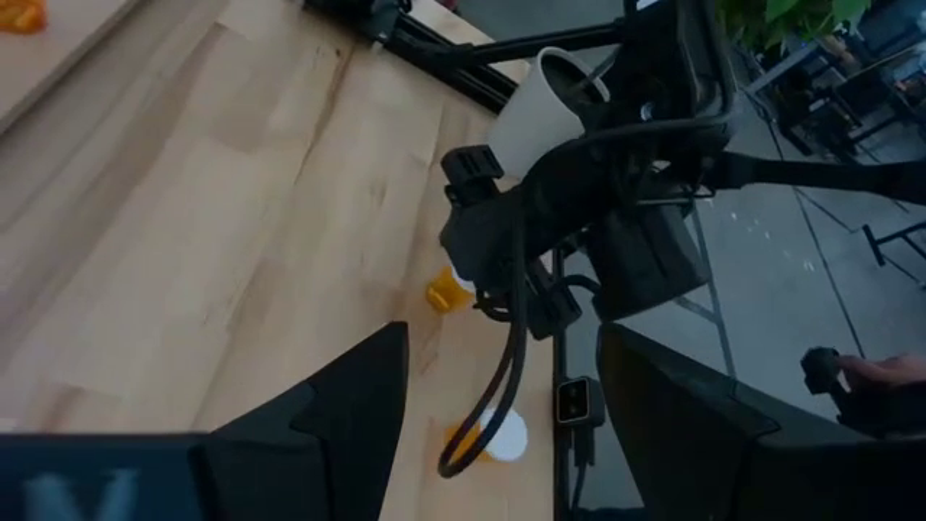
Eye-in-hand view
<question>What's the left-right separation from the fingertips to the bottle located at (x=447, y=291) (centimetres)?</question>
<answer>3.0 to the left</answer>
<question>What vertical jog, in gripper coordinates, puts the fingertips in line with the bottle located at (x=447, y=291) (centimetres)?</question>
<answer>13.6 down</answer>
